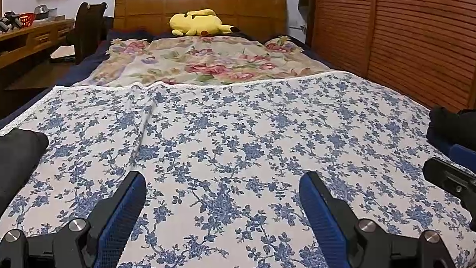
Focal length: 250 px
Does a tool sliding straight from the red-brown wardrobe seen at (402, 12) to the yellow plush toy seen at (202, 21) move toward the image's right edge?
no
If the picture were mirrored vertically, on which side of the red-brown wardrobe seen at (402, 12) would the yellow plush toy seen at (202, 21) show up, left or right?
left
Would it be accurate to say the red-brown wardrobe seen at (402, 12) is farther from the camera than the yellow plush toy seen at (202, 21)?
no
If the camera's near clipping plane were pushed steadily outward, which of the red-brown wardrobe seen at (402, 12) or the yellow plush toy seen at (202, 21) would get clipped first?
the red-brown wardrobe
